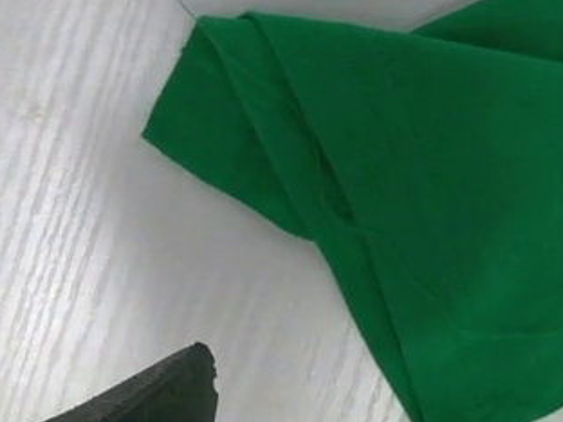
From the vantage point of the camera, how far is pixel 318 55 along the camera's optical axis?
7.26 inches

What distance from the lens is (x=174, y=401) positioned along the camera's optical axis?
128 millimetres

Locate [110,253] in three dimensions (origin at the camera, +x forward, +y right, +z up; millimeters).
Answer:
(195, -39, -10)

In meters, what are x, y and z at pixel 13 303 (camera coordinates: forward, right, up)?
(0.196, -0.061, -0.022)

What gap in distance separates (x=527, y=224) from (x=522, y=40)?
0.046 metres

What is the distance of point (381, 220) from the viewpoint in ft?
0.631

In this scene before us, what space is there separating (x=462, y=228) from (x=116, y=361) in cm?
9.2

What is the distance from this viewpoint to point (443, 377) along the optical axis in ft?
0.669

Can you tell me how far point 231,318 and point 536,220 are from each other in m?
0.081

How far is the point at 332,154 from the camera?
18.8 cm

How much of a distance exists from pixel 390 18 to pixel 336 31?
0.015 metres

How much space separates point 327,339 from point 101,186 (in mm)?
66

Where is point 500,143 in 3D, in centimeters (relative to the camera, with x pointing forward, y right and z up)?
(18.8, 5.4, 1.7)

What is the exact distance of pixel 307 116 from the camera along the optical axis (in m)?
0.187

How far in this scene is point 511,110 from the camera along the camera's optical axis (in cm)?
18.6

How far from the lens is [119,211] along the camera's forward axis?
0.194 meters

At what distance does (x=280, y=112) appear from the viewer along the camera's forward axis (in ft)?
0.614
